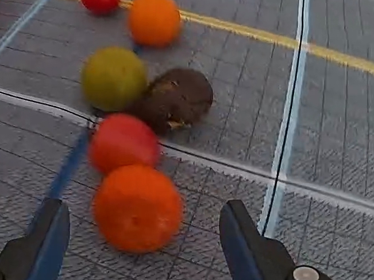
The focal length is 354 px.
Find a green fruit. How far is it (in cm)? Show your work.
Position in the image: (113, 79)
Edge pixels: (85, 100), (138, 56)
Span in the image = √((138 - 85)² + (100 - 56)²) = 69 px
Real span ≈ 3.7 cm
Distance from the camera = focal length × real span / span in the image = 354 × 3.7 / 69 = 19.0 cm
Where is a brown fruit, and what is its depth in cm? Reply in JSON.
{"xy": [175, 99], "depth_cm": 17.4}
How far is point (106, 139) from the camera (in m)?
0.16
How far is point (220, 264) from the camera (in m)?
0.15
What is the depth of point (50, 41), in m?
0.24
